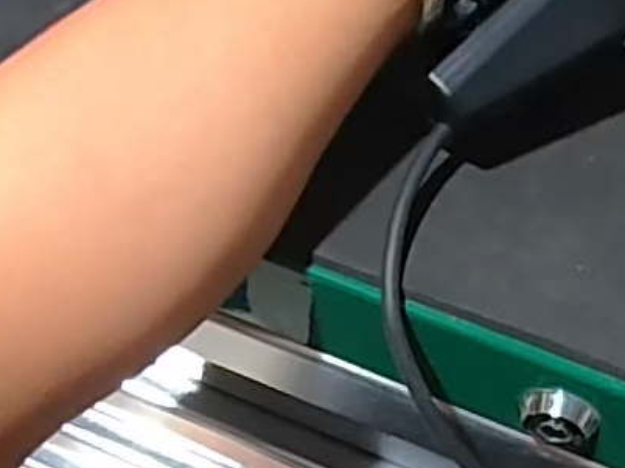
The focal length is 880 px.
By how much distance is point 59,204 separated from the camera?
0.628 ft

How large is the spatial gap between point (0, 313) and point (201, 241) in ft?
0.157

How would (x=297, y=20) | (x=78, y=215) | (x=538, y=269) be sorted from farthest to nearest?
(x=538, y=269) → (x=297, y=20) → (x=78, y=215)

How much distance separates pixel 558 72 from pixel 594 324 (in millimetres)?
70

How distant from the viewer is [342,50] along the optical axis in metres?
0.221

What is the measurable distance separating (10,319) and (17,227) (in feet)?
0.065

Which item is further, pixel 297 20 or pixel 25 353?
pixel 297 20

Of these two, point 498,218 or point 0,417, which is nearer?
point 0,417

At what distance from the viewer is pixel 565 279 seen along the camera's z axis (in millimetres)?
243

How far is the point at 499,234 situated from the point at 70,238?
0.120 m

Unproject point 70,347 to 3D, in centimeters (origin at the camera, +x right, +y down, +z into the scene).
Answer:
(-5.5, 2.6, 19.7)

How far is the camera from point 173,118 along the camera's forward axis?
20.2 centimetres

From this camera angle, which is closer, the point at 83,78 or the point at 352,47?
the point at 83,78

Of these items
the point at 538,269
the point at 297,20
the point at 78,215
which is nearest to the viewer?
the point at 78,215

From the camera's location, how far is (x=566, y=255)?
0.811 feet

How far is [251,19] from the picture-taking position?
211 mm

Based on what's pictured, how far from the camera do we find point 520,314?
23.5cm

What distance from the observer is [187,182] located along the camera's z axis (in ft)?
0.663

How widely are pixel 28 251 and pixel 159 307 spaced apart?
34 millimetres

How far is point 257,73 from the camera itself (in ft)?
0.686

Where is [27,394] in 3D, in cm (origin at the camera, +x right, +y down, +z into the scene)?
(-6.6, 3.7, 20.1)

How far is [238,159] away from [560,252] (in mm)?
98

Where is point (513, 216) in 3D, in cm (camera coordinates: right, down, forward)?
(5.7, -0.5, 25.3)
